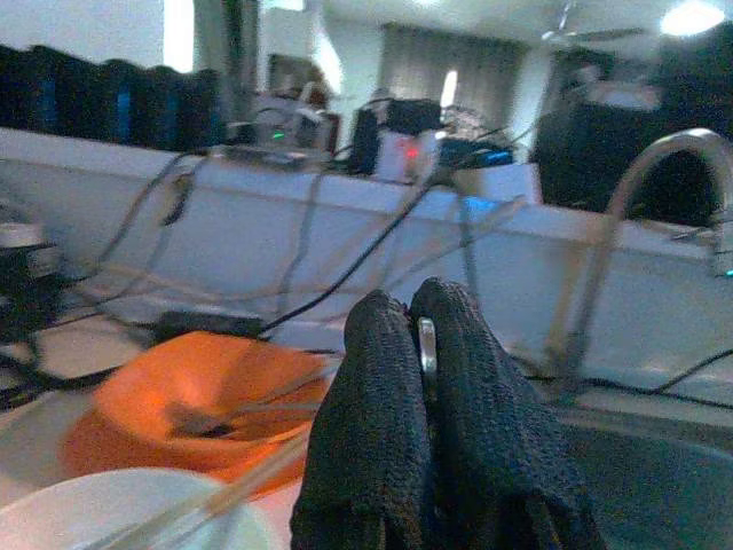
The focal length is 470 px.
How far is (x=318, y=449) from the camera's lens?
0.064 m

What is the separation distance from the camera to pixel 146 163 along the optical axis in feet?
1.801

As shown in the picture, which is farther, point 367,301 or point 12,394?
point 12,394

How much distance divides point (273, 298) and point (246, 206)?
0.391ft

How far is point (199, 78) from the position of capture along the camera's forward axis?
23.00 inches

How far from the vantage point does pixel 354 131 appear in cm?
59.9

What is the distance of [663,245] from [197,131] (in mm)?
600

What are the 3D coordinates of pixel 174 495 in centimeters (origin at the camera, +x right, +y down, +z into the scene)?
(-11.2, 12.6, 26.2)

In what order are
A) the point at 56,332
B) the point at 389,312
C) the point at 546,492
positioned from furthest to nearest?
the point at 56,332
the point at 389,312
the point at 546,492

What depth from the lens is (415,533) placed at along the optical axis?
5.4 centimetres

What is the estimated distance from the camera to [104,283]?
594 millimetres

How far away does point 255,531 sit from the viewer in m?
0.247

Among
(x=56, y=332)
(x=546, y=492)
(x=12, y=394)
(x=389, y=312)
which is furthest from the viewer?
(x=56, y=332)

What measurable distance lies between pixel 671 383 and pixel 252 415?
1.812ft

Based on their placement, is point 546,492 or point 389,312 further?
point 389,312

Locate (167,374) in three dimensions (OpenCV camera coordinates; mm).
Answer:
(-189, 92, 429)

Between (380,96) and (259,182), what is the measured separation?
0.197 metres

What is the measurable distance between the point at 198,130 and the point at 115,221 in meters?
0.157

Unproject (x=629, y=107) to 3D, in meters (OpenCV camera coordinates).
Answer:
(0.348, -0.227, 0.615)

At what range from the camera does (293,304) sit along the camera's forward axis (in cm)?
58.6

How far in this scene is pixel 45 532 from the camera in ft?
0.781

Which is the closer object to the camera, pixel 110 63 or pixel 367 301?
pixel 367 301
